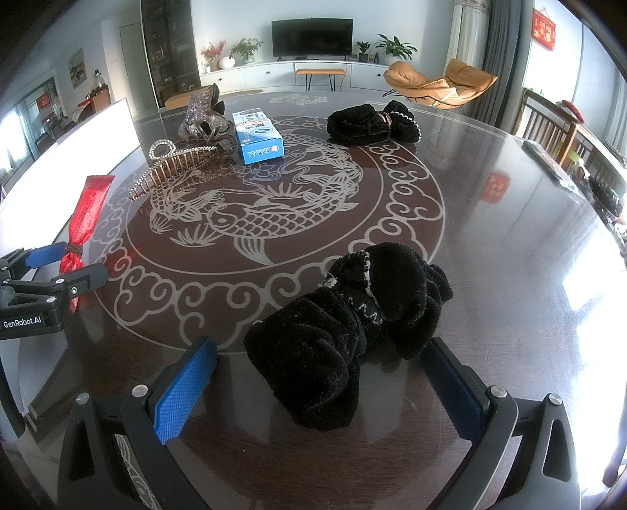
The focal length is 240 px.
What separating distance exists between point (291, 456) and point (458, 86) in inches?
97.90

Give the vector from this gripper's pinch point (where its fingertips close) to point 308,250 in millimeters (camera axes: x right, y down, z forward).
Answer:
(-6, -50, 36)

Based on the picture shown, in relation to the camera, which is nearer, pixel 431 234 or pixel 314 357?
pixel 314 357

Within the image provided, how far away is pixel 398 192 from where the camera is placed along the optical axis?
20.8 centimetres

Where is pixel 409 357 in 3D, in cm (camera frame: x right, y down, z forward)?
(4.7, 4.4, 11.0)

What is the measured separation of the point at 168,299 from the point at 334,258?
0.118m

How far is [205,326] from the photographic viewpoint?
13.3 cm

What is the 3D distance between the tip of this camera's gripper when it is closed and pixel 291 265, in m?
0.052

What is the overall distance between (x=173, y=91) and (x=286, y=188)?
149.29 inches

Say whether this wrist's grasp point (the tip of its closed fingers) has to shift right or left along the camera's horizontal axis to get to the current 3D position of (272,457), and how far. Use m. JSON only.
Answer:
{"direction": "left", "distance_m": 0.022}

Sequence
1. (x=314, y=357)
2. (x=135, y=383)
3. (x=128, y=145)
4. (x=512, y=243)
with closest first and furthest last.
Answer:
(x=314, y=357)
(x=135, y=383)
(x=512, y=243)
(x=128, y=145)

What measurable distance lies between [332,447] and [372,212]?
0.168 meters

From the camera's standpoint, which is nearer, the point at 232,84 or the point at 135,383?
the point at 135,383

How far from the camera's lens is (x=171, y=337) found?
0.415ft

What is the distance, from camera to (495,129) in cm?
41.0

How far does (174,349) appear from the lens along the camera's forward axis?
0.122 metres

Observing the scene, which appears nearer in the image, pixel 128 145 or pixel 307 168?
pixel 307 168

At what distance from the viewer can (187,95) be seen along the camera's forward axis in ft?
6.494

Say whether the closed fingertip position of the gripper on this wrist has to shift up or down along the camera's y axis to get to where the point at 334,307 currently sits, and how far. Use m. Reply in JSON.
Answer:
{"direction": "up", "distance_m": 0.021}

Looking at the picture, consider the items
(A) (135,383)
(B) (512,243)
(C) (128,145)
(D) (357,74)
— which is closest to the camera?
(A) (135,383)

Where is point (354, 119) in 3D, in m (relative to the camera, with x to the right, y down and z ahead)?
(0.046, -0.180, 0.247)

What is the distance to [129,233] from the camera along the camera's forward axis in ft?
0.599

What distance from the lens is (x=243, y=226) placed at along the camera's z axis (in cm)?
18.1

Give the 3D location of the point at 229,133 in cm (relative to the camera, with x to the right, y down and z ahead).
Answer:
(-11.9, -18.7, 27.8)

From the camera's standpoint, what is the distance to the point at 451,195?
211 millimetres

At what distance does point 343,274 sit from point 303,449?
0.088 meters

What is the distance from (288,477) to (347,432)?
0.038 metres
